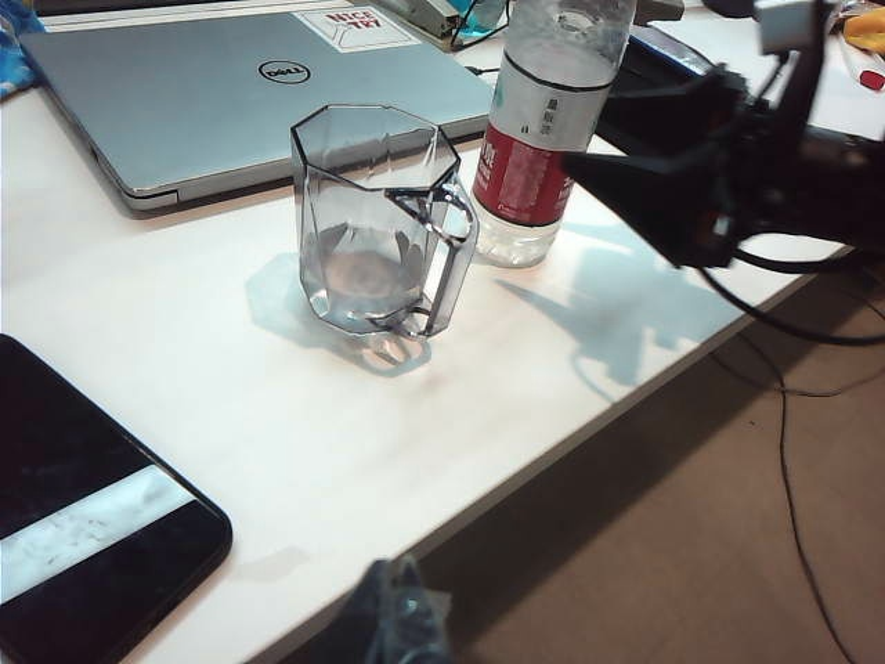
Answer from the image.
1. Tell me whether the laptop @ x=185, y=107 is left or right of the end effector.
Left
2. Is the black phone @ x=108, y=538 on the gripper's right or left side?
Left
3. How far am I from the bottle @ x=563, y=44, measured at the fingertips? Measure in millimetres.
308 millimetres
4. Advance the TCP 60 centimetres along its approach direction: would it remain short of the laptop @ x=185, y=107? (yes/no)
No
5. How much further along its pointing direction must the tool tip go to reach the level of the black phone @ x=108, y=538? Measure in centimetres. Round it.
11 centimetres
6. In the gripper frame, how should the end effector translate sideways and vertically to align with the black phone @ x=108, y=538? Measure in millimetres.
125 millimetres to the left, then 108 millimetres down
